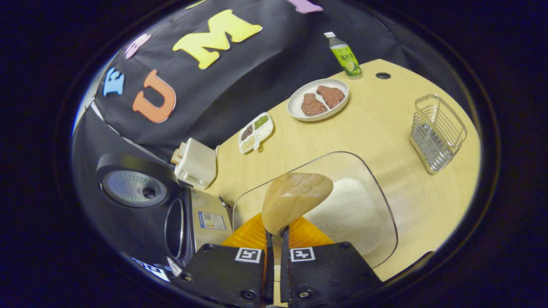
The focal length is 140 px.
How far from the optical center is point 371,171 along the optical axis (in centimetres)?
20.1

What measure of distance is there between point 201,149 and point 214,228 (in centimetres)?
44.4

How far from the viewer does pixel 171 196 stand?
23.9cm

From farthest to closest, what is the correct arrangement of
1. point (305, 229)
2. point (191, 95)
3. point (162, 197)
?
1. point (191, 95)
2. point (162, 197)
3. point (305, 229)

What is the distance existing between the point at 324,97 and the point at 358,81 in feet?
0.476

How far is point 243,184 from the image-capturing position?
405 millimetres

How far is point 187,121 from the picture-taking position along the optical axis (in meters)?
0.607

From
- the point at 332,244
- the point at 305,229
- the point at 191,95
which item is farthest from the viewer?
the point at 191,95

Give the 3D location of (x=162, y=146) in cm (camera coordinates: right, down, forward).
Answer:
(-69.0, -7.4, 63.3)

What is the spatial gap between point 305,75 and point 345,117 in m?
0.413

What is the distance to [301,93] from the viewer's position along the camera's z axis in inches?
17.11

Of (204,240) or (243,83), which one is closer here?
(204,240)

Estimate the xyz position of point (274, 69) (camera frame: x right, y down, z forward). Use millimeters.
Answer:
(-1, -445, 505)

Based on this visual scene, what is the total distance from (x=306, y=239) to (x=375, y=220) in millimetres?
164

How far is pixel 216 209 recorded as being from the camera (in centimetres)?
27.8

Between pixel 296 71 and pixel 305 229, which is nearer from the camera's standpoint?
pixel 305 229

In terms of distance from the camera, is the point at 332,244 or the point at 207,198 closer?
the point at 332,244

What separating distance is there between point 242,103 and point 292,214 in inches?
25.76

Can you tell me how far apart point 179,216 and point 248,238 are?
22.9cm

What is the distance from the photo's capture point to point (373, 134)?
0.228 m

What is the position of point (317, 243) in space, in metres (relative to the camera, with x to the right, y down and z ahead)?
(0.030, 0.069, 0.076)

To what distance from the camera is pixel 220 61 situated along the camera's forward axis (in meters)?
0.434

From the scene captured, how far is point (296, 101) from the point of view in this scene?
43.6 cm
